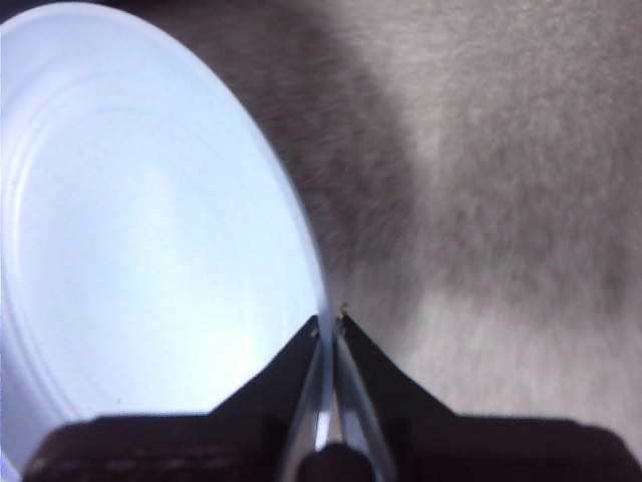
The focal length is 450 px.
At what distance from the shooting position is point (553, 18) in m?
0.12

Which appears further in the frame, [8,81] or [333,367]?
[8,81]

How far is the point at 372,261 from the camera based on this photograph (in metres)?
0.16

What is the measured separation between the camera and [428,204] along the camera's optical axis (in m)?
0.14

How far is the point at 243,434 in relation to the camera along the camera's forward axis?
0.182ft

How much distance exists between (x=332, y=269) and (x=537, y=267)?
0.226 ft

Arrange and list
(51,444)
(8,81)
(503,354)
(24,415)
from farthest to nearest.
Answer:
(24,415) → (8,81) → (503,354) → (51,444)

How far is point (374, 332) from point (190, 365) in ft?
0.23

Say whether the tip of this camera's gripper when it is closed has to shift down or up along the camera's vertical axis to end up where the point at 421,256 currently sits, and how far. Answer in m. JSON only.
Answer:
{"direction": "up", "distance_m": 0.024}

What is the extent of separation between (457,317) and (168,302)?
10.6 centimetres

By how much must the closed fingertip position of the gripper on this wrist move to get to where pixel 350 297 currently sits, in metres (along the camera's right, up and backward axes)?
(0.007, 0.008, -0.043)

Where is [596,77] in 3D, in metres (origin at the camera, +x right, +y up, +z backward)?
(0.069, 0.042, -0.118)

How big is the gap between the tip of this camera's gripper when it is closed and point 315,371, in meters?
0.02

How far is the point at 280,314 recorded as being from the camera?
151mm

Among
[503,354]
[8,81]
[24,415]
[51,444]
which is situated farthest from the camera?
[24,415]

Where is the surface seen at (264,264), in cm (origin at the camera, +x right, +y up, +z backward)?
(-2.2, -0.8, -15.2)

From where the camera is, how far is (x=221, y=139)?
148 millimetres

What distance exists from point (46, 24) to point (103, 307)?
0.10m

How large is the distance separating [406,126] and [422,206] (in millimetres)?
26

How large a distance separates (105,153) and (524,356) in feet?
0.53

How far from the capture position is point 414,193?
0.482ft

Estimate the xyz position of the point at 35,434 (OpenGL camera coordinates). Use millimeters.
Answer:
(-122, -81, -189)

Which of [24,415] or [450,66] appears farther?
[24,415]

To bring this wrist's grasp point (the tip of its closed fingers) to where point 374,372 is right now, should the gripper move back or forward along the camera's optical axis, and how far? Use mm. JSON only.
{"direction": "back", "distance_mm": 28}

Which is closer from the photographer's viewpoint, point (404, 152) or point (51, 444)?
point (51, 444)

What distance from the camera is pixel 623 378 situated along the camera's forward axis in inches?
5.03

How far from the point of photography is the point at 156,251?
170 millimetres
